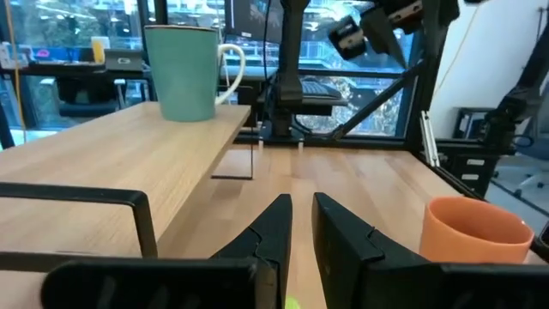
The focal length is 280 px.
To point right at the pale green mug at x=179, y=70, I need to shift 5.4 inches to the left and 1.5 inches up.
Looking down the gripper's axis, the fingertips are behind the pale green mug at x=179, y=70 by 10.9 inches.
